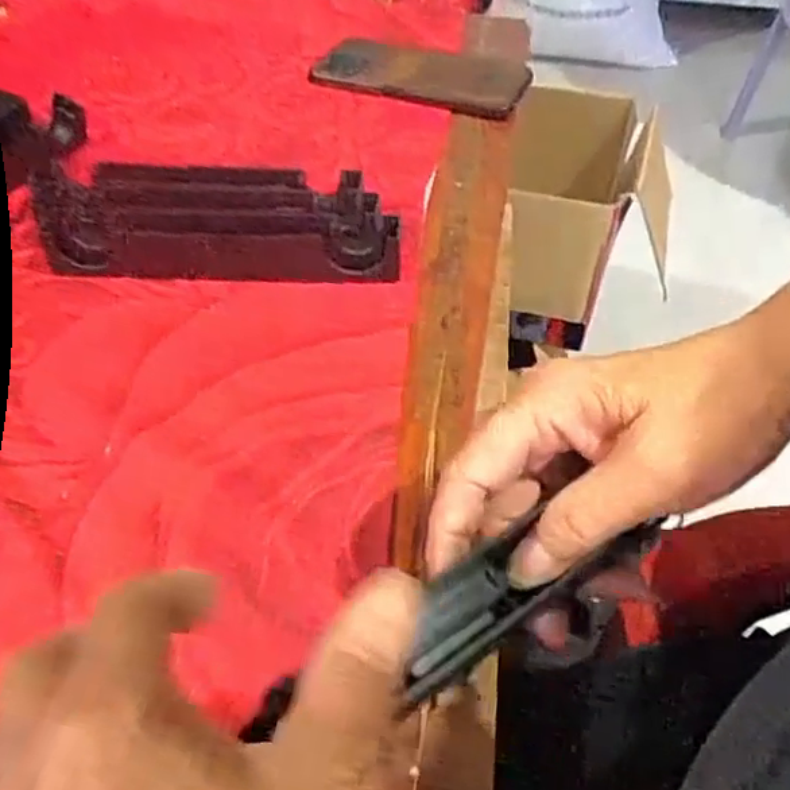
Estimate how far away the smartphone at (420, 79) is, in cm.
62.5
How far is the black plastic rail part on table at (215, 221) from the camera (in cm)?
46.3
